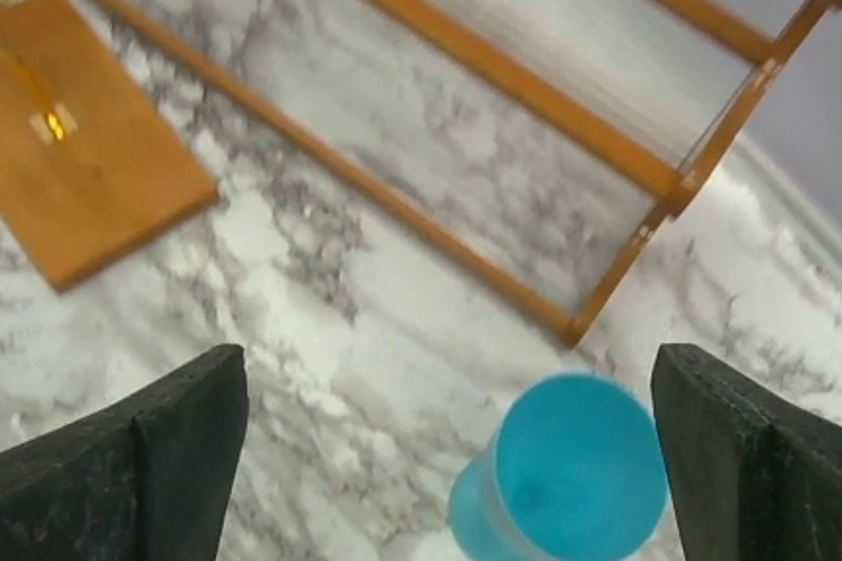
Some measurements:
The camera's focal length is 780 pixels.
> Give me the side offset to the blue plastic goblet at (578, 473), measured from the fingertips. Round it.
6 centimeters to the right
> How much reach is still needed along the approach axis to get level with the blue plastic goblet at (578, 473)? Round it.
9 centimeters
